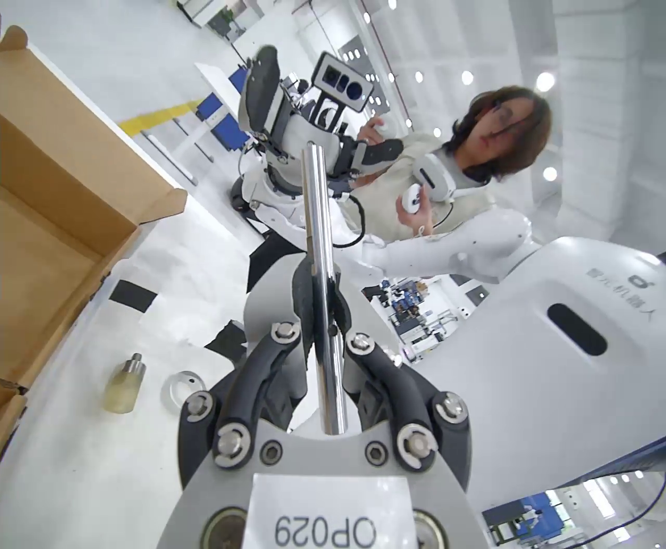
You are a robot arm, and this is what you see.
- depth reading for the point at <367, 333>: 94 mm
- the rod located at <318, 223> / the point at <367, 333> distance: 61 mm
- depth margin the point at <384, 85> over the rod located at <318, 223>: 5519 mm
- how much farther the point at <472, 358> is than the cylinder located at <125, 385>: 112 mm
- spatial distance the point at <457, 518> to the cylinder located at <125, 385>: 289 mm
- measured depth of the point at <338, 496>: 51 mm
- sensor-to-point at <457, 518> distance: 48 mm
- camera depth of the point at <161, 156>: 1618 mm
